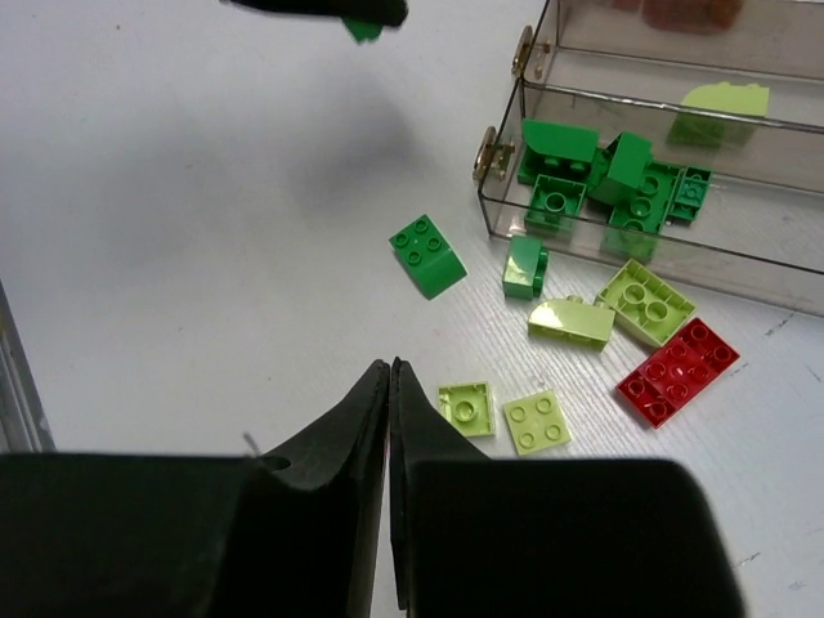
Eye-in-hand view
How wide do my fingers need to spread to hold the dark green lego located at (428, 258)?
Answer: Best guess: 0.033 m.
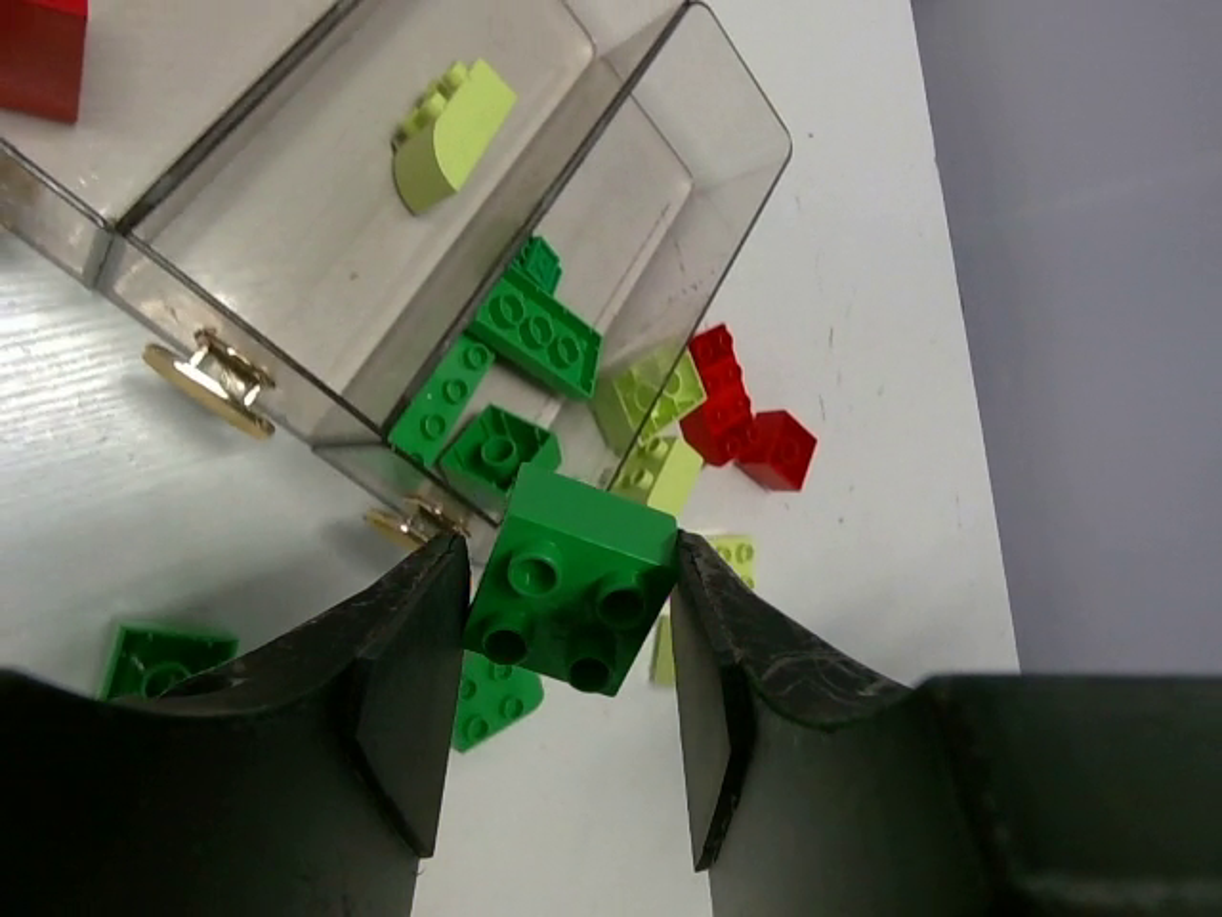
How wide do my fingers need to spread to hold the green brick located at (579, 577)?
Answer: Best guess: 0.031 m.
